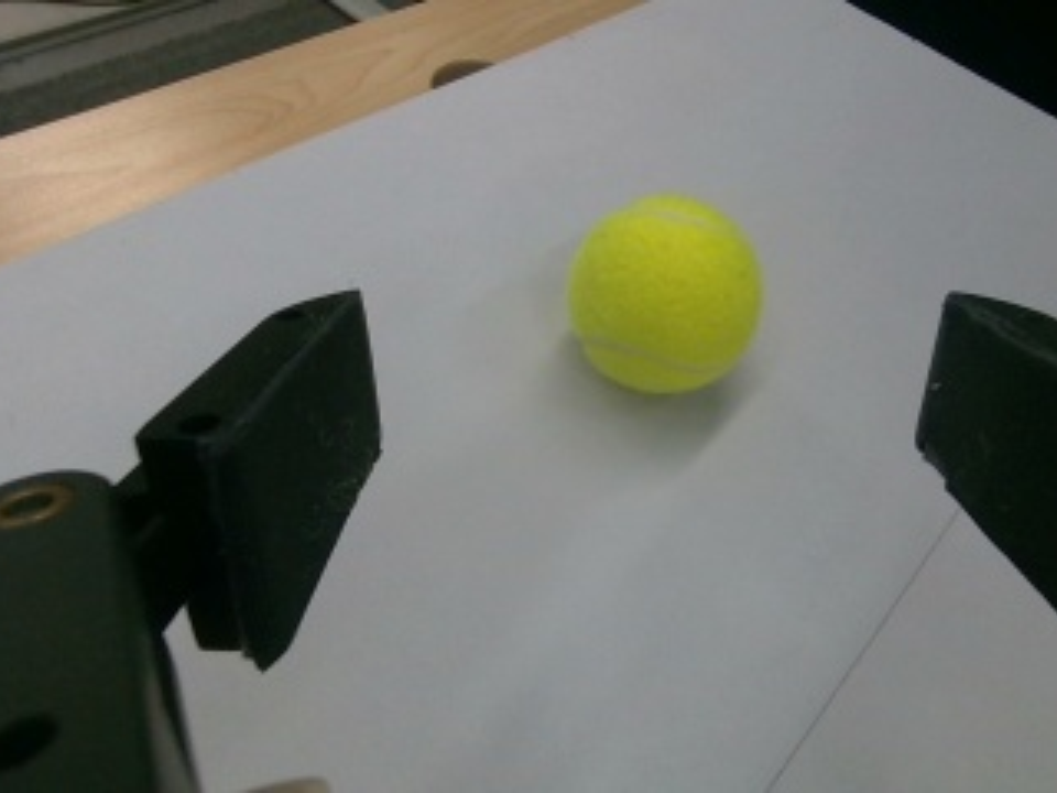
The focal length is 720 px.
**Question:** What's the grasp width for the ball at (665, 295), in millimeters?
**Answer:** 62 mm

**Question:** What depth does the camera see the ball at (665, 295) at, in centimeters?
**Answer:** 21.7 cm

